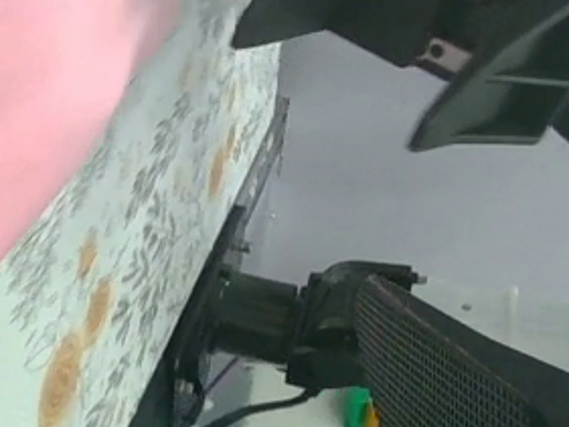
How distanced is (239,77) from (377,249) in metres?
0.392

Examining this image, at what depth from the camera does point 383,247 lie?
0.914 metres

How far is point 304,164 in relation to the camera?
0.870m

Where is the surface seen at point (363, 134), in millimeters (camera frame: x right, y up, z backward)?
(78, 81, -839)

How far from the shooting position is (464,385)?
102 mm

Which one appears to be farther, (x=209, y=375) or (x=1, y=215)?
(x=209, y=375)

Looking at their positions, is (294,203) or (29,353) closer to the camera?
(29,353)

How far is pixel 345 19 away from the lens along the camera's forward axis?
13.15 inches

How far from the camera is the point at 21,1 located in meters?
0.175

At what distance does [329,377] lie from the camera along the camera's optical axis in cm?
56.8

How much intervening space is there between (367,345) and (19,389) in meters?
0.172

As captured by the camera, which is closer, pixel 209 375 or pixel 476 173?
pixel 209 375

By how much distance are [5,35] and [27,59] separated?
12 millimetres

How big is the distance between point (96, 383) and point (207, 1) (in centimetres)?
21.3

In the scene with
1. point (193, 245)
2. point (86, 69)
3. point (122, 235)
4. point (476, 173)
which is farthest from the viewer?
point (476, 173)

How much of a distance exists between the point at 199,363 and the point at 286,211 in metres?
0.368

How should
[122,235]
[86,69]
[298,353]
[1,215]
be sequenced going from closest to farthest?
[1,215]
[86,69]
[122,235]
[298,353]

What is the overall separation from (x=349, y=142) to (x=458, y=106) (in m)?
0.575

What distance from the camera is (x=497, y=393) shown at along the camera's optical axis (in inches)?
3.72

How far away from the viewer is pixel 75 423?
1.129 feet

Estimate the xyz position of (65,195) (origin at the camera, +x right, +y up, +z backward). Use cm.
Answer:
(-7.9, 0.7, -28.1)

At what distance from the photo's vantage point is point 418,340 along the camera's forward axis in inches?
4.69

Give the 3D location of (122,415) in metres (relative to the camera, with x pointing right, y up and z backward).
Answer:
(-0.088, -0.110, -0.425)
